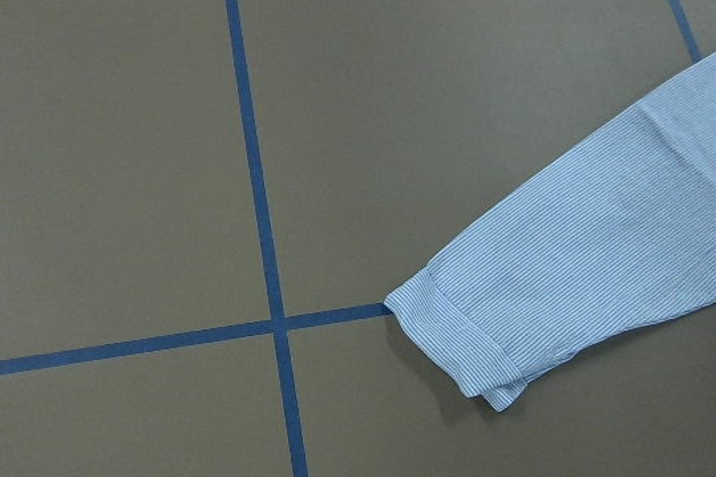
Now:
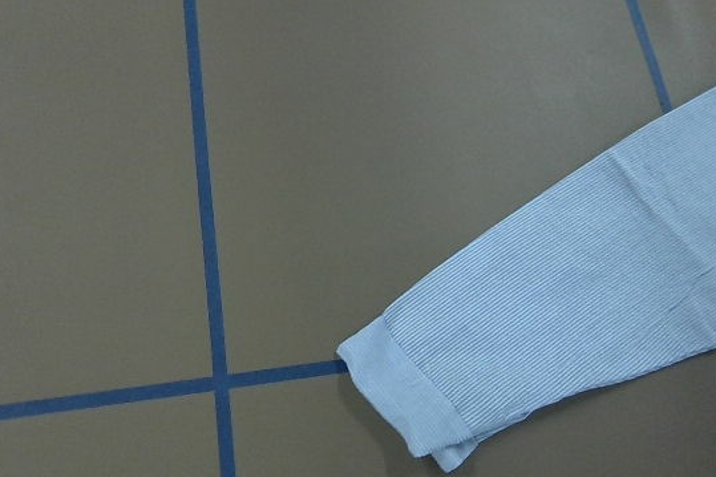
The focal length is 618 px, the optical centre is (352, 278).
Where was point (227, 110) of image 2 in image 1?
[269, 73]
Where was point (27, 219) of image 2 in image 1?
[84, 181]
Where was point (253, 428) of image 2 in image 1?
[309, 373]
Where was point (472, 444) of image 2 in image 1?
[521, 384]
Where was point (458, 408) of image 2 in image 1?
[507, 350]
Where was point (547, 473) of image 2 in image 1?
[594, 410]
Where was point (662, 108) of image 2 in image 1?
[691, 56]
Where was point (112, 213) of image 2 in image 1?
[164, 173]
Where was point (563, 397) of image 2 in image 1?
[606, 338]
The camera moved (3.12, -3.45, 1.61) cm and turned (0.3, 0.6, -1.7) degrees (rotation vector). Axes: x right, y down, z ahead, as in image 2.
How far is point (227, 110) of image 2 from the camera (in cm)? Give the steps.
Same point in image 1: (269, 73)
Lens distortion: small
Corrected for the turn = (269, 73) rotated by (-0.3, -0.6, 1.7) degrees = (269, 74)
Disparity in x = 269 - 227 = 42 px
Pixels from centre = 269 - 352 = -83 px
Depth = (focal length × move right - pixels from centre × move ahead) / disparity = (618 × 3.12 - (-83) × 1.61) / 42 = (1928.16 - (-133.63)) / 42 = 2061.79 / 42 = 49.1 cm
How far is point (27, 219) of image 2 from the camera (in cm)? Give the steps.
Same point in image 1: (84, 181)
Lens distortion: small
Corrected for the turn = (84, 181) rotated by (-0.3, -0.6, 1.7) degrees = (79, 176)
Disparity in x = 79 - 27 = 52 px
Pixels from centre = 79 - 352 = -273 px
Depth = (focal length × move right - pixels from centre × move ahead) / disparity = (618 × 3.12 - (-273) × 1.61) / 52 = (1928.16 - (-439.53)) / 52 = 2367.69 / 52 = 45.5 cm
